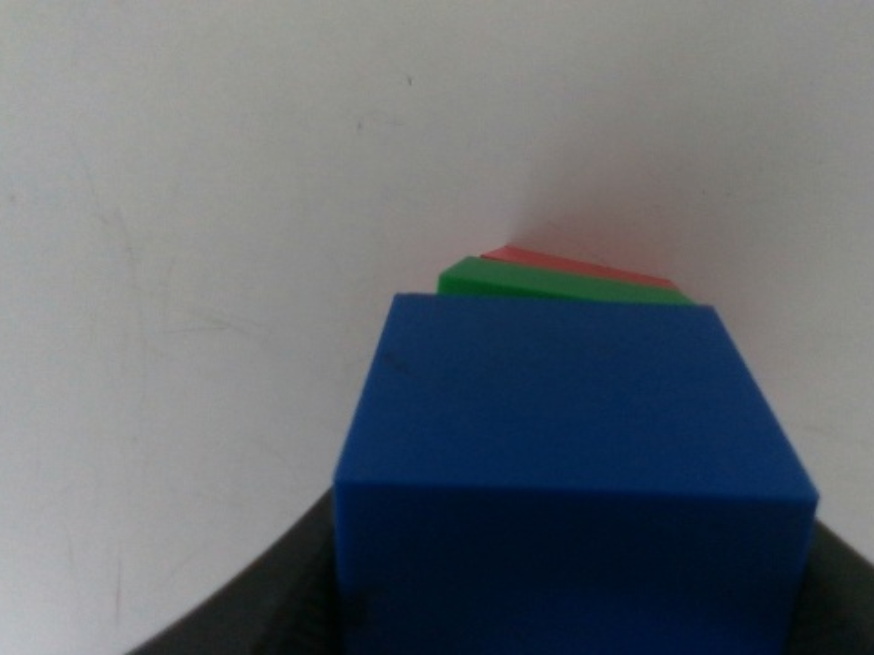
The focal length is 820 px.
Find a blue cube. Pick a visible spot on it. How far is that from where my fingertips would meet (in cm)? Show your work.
Where the fingertips would meet: at (550, 545), depth ≈ 11.9 cm
Blue cube: at (572, 453), depth ≈ 8.9 cm
Ahead = object depth − fingertip depth = 8.9 − 11.9 = -3.0 cm
Right of the fingertips ≈ 0.1 cm
Down from the fingertips ≈ -1.8 cm
Distance = √(ahead² + right² + down²) = √((-3.0)² + 0.1² + (-1.8)²) = 3.5 cm
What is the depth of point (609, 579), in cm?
8.8
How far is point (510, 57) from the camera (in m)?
0.231
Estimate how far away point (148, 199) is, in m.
0.246
